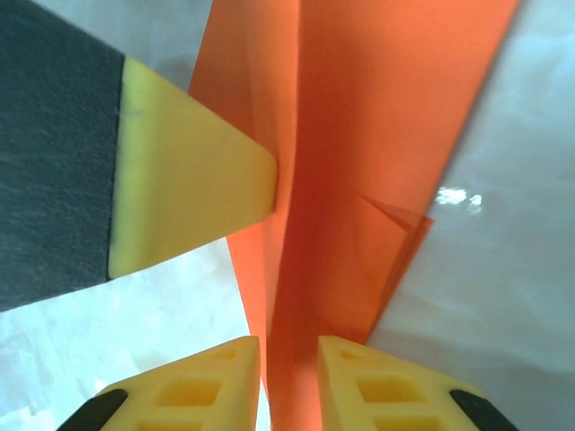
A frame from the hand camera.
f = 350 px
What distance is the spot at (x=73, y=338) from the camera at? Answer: approx. 18.7 centimeters
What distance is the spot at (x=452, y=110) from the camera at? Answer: approx. 8.0 centimeters
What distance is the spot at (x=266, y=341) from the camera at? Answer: approx. 10.5 centimeters
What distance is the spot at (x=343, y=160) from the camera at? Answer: approx. 9.3 centimeters
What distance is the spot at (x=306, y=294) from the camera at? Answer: approx. 10.0 centimeters
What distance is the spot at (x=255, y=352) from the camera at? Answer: approx. 8.2 centimeters
